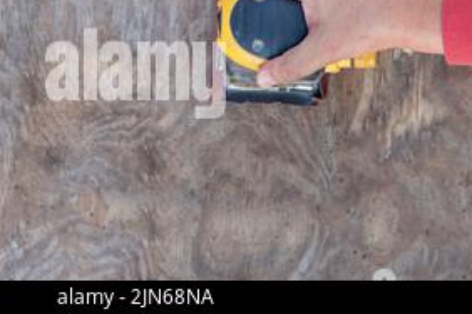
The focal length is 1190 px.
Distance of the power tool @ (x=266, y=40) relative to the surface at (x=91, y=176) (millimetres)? approximately 243 millimetres
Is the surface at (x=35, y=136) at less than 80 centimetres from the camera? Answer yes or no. no
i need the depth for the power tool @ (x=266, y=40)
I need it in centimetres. approximately 105.5 centimetres
